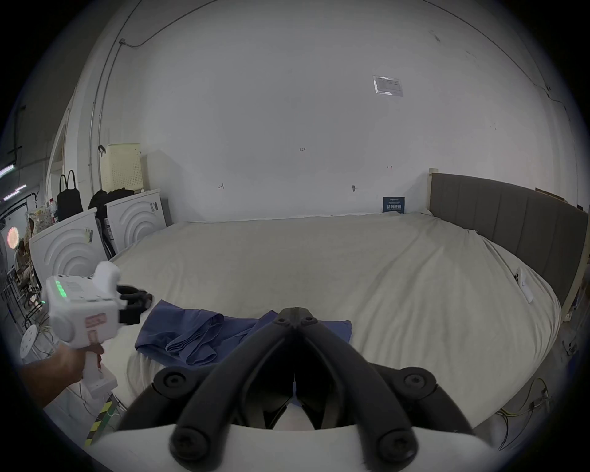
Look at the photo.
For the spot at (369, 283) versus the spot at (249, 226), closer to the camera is the spot at (369, 283).
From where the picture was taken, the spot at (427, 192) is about 105 centimeters away.
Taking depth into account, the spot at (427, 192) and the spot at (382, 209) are 40 centimeters apart.
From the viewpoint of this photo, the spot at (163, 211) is 129 centimeters away.
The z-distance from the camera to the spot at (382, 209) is 117 centimeters.
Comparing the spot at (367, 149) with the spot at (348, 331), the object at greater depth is the spot at (367, 149).
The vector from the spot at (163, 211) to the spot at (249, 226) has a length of 97 centimeters.
